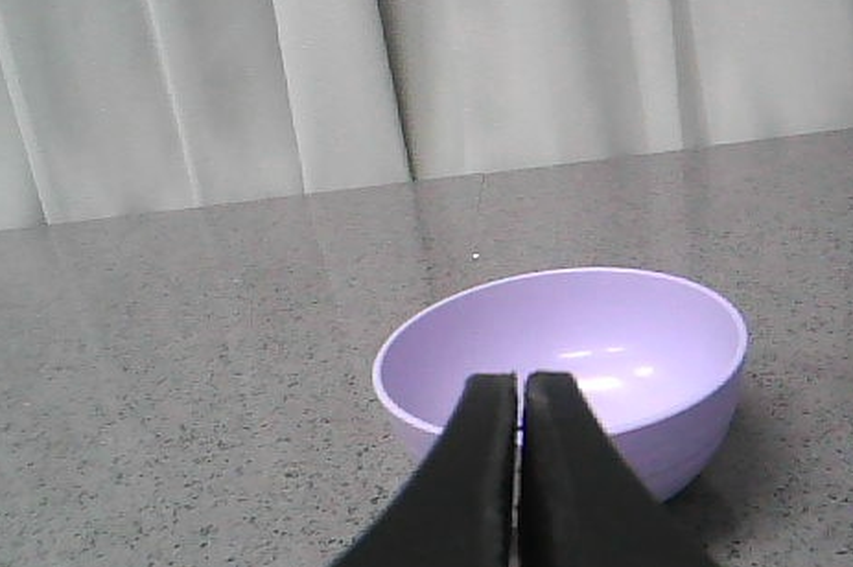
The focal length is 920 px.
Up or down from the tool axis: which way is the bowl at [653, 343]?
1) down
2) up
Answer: 1) down
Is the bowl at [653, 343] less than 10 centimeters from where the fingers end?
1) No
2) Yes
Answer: 1) No
